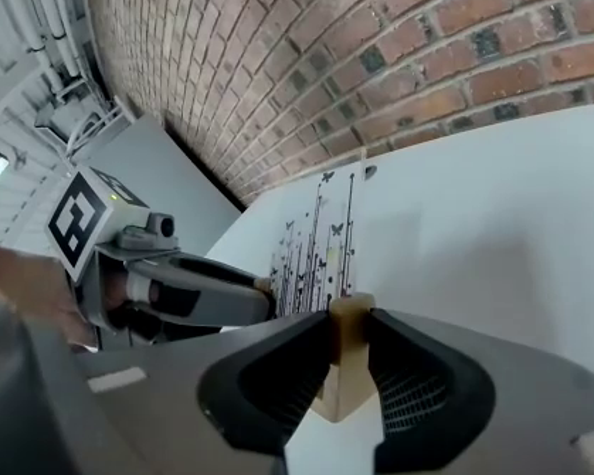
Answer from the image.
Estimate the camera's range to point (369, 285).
Estimated at 21.1 cm.

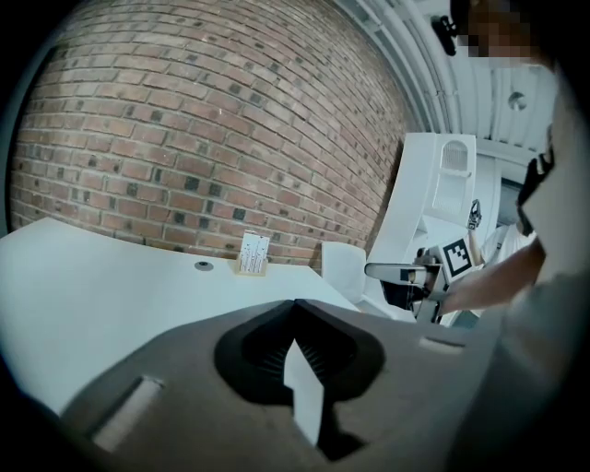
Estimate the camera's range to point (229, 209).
Estimated at 45.6 cm.

